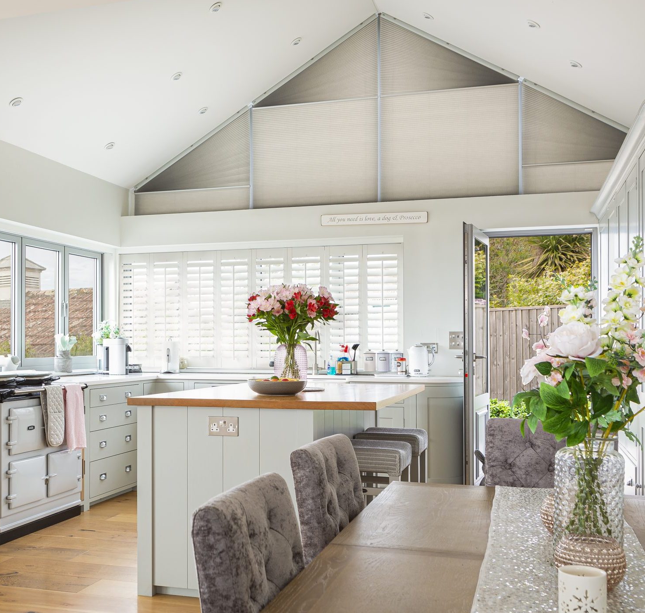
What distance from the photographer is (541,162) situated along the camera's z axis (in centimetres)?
557

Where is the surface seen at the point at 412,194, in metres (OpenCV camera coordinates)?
(0.77, -0.96, 5.87)

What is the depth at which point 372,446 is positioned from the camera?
3.29 meters

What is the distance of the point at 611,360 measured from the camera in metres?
1.23

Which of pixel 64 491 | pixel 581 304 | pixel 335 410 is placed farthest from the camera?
pixel 64 491

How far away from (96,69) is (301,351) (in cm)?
261

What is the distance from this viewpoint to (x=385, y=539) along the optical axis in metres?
1.58

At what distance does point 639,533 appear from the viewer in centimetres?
161

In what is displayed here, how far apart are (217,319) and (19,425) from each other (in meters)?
2.30

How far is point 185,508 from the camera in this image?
323cm

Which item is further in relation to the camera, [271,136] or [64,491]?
[271,136]

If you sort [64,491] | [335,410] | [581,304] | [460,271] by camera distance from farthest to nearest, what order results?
1. [460,271]
2. [64,491]
3. [335,410]
4. [581,304]

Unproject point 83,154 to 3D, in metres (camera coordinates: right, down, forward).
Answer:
(-1.93, -1.23, 5.66)

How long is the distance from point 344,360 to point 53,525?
2.47m

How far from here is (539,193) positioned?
552 cm

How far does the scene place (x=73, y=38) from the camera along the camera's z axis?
4.38 m

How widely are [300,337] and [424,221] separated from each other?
8.07ft

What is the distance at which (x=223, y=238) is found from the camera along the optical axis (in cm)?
624

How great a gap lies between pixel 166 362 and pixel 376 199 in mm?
2427

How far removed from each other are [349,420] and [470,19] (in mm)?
3211

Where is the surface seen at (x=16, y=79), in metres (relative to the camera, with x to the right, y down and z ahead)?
(-1.96, -1.45, 4.48)

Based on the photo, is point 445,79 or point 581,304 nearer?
point 581,304

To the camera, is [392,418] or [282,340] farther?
[392,418]
